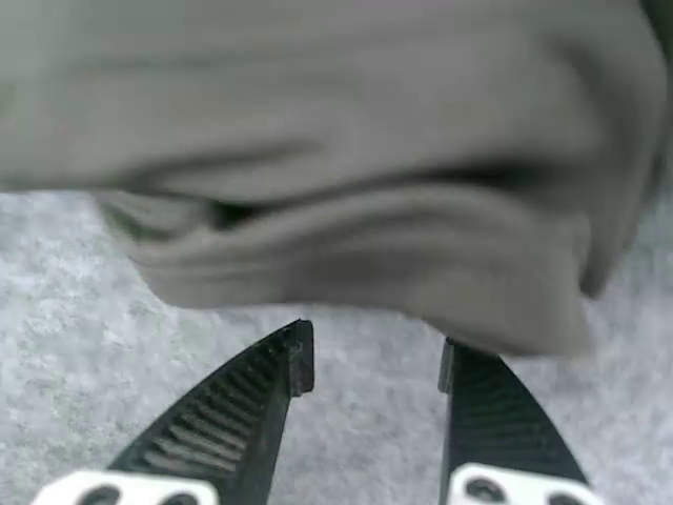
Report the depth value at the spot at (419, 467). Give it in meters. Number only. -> 0.158
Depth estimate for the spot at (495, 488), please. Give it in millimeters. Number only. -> 74
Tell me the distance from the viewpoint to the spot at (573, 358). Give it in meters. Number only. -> 0.143
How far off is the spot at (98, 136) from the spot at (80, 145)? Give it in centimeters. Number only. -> 0.5
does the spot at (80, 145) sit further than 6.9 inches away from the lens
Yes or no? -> no
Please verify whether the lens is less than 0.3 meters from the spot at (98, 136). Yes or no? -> yes
